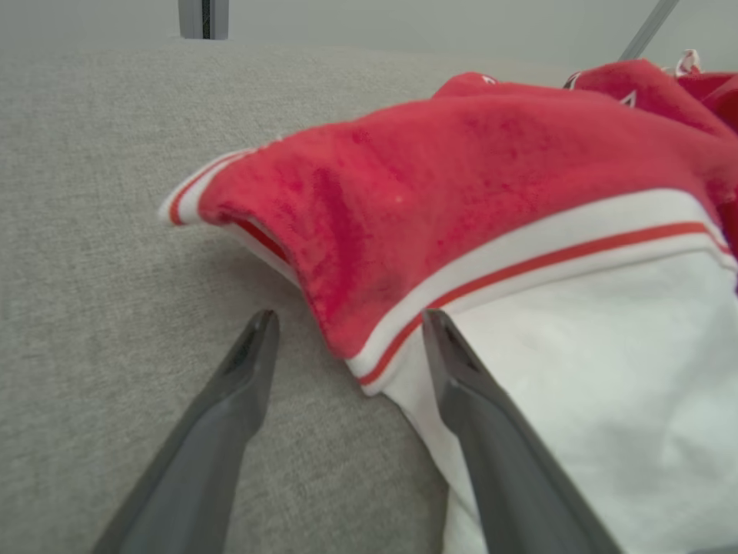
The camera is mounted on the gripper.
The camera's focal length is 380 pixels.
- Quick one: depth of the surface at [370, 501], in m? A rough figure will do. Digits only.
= 0.10
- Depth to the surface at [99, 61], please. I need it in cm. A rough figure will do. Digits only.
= 20
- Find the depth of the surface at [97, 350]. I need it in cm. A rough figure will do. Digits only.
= 10
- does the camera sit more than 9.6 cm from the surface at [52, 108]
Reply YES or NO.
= YES.
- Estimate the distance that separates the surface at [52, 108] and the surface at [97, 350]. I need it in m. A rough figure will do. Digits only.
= 0.13
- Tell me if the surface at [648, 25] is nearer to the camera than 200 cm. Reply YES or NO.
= YES.
